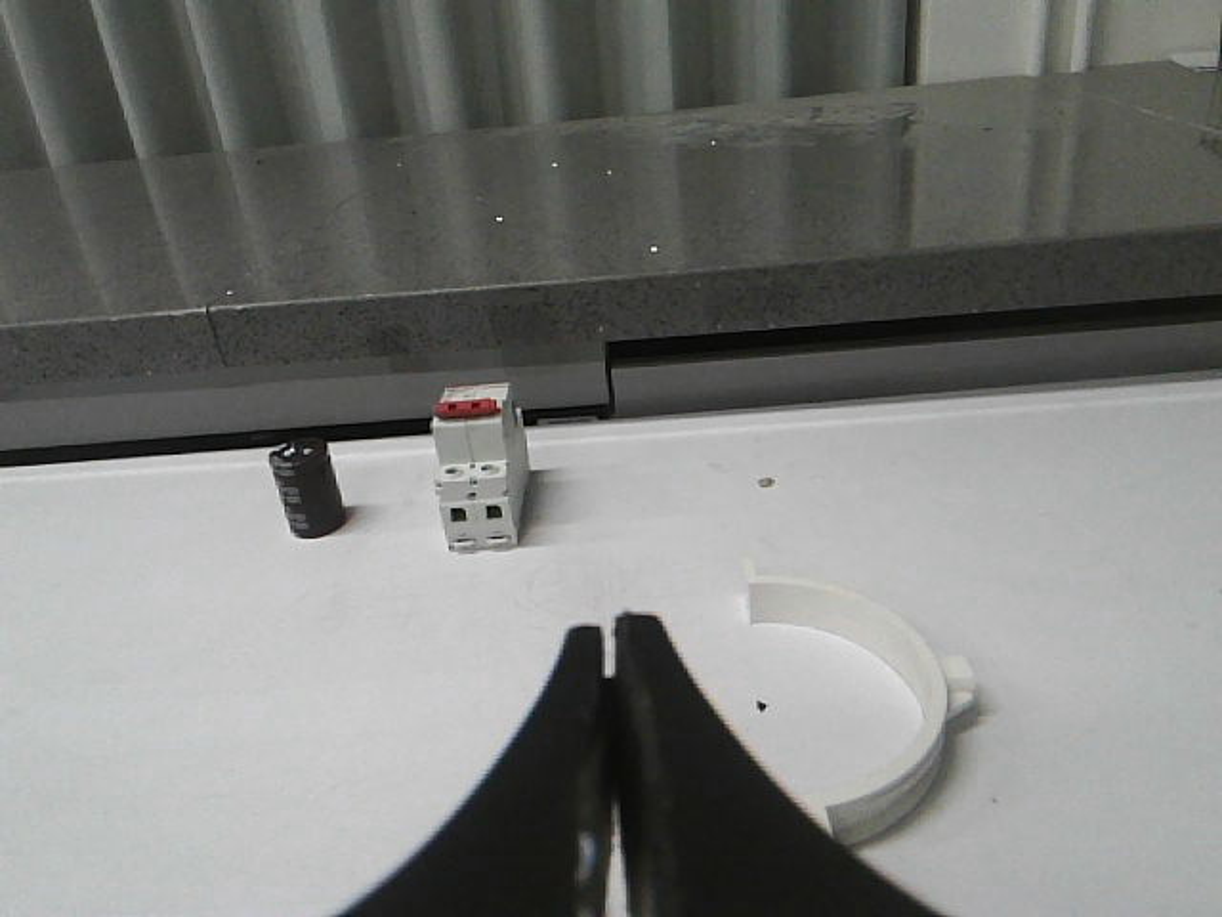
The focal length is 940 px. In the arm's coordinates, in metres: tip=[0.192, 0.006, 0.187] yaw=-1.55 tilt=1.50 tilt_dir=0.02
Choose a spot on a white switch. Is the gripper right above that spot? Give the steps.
White switch: pixel (478, 470)
Going straight down, the gripper lands: below the image
Error right in the image ≈ -0.078 m
Error up in the image ≈ 0.319 m
Image right, in the arm's axes = (cos(yaw), sin(yaw)) = (cos(-1.55), sin(-1.55)) = (0.021, -1.000)
Image up, in the arm's axes = (-sin(yaw), cos(yaw)) = (1.000, 0.021)
Move = error right × image right + error up × image up = -0.078 × (0.021, -1.000) + 0.319 × (1.000, 0.021) = (0.317, 0.085) m
Goal = tip + move = (0.192, 0.006) + (0.317, 0.085) = (0.509, 0.091) m
Length of the move = √(0.317² + 0.085²) = 0.328 m
Lined up (within 0.02 m)? 0.328 ≥ 0.02, so no
